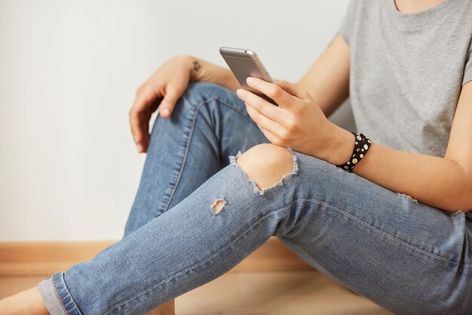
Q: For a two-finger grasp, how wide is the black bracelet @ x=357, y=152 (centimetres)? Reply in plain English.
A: The true width of the black bracelet @ x=357, y=152 is 2.1 cm.
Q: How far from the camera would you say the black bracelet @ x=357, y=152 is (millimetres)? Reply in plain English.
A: The black bracelet @ x=357, y=152 lies at roughly 1388 mm from the camera.
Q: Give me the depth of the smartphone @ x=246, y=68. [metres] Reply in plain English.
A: The smartphone @ x=246, y=68 appears at a camera distance of 1.348 m.
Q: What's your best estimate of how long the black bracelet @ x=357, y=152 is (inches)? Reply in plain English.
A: The physical length of the black bracelet @ x=357, y=152 comes to roughly 2.4 in.
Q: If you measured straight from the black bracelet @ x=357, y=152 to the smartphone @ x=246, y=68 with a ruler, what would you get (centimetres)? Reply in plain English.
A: Going straight from the black bracelet @ x=357, y=152 to the smartphone @ x=246, y=68 covers 21.4 cm.
